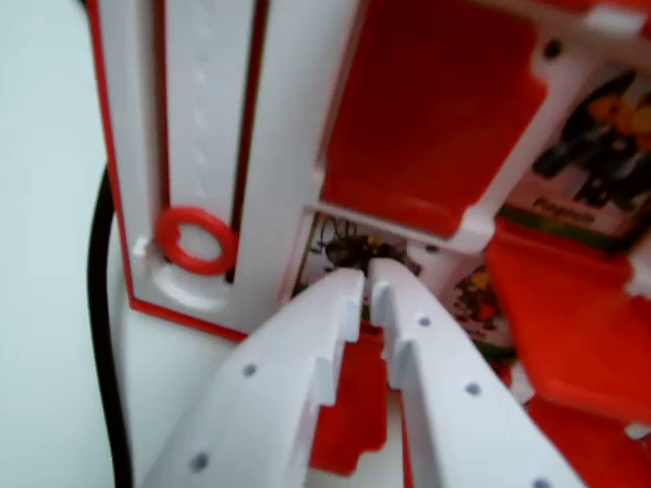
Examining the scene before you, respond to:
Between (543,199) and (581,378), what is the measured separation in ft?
0.120

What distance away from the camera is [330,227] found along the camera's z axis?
0.079 meters

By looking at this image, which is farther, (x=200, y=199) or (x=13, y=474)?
(x=13, y=474)

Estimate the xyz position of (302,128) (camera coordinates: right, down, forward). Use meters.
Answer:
(-0.004, -0.019, 0.056)

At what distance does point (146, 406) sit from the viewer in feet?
0.337

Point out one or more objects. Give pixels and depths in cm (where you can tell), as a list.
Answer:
- black cable (103, 306)
- pale tabletop (43, 203): 11.2 cm

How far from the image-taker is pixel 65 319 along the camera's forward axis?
0.106 meters

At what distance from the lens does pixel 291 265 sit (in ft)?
0.260

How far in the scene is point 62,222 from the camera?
0.111m

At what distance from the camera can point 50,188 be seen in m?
0.112

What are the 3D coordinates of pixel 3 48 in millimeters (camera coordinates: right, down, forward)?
(-113, -69, 120)

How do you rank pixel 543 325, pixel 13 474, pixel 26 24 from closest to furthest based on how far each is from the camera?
pixel 543 325, pixel 13 474, pixel 26 24

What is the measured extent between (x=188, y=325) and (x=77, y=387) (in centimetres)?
3.8

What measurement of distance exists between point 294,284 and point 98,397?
0.066 meters

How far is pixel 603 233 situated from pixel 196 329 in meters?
0.102

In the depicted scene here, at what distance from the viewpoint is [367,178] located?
0.060 meters

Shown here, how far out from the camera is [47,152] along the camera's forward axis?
4.50 inches

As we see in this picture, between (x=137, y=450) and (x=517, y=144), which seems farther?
(x=137, y=450)
